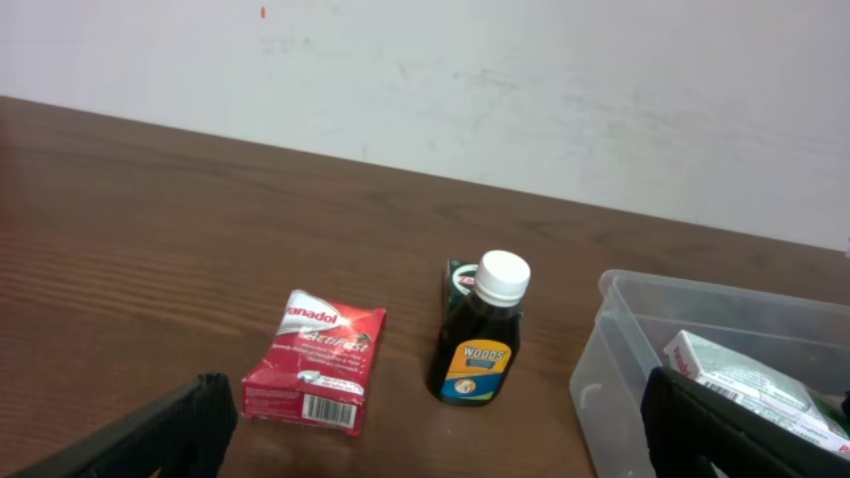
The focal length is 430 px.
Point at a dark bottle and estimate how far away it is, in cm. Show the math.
Pixel: (480, 332)
Opposite edges: (449, 314), (518, 346)
Size in pixels = √((518 - 449)² + (346 - 314)²) = 76 px
True size ≈ 4.7 cm
Depth = focal length × true size / size in pixels = 430 × 4.7 / 76 = 26.6 cm
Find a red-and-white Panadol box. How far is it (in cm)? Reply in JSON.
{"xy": [306, 384], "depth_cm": 24.5}
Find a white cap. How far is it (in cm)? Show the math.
Pixel: (502, 274)
Opposite edges: (493, 305), (510, 253)
Size in pixels = √((510 - 493)² + (305 - 253)²) = 55 px
True size ≈ 3.2 cm
Depth = focal length × true size / size in pixels = 430 × 3.2 / 55 = 25.0 cm
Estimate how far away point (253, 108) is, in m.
0.561
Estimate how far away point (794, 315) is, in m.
0.318
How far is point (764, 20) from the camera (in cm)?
49.6
